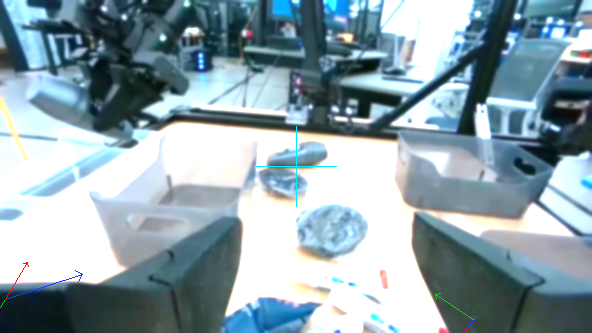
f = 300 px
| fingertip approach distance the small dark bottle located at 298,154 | 44 cm |
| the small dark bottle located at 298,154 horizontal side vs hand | left |
